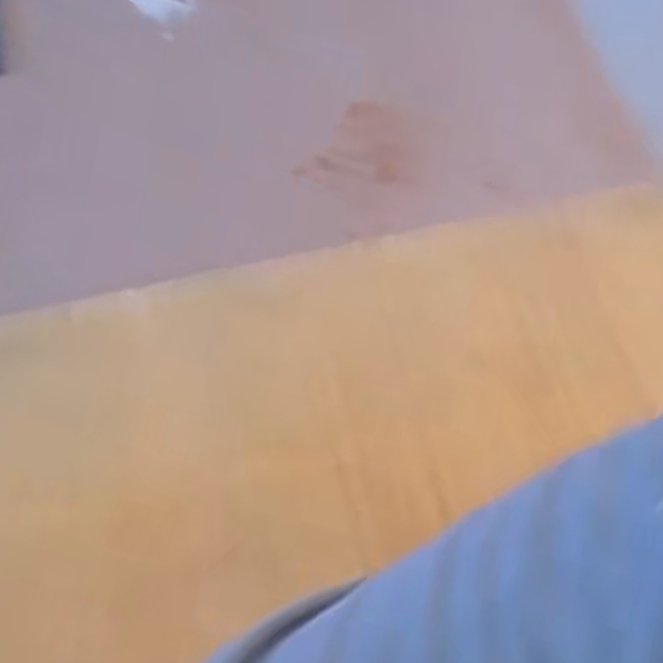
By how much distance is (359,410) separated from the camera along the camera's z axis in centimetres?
53.4

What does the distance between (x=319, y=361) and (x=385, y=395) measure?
0.144ft

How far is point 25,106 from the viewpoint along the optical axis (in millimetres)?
684

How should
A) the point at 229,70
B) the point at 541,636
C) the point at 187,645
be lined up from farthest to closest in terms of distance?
the point at 229,70 > the point at 187,645 > the point at 541,636

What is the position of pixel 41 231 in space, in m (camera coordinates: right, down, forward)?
(-0.193, -0.068, 0.647)

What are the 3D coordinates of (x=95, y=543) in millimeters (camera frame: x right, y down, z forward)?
(-124, 112, 519)

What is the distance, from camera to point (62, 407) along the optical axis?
55.6cm

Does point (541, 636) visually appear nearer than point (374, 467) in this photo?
Yes

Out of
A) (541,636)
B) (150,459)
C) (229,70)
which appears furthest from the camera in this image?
(229,70)

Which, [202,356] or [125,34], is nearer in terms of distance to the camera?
[202,356]

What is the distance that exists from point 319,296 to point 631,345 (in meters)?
0.189

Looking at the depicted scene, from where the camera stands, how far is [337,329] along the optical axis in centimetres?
55.8

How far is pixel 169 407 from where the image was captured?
54.7cm

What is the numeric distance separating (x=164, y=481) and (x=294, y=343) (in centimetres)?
10.5

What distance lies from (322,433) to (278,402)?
3.1 cm

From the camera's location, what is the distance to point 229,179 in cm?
64.0

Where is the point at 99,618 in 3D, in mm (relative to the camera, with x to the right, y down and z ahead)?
(-116, 144, 497)

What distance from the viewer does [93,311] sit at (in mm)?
581

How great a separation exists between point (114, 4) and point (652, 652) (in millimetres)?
632

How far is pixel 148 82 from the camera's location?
26.94 inches

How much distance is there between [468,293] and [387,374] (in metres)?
0.073

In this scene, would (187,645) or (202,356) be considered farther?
(202,356)

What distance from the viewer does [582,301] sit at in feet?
1.839
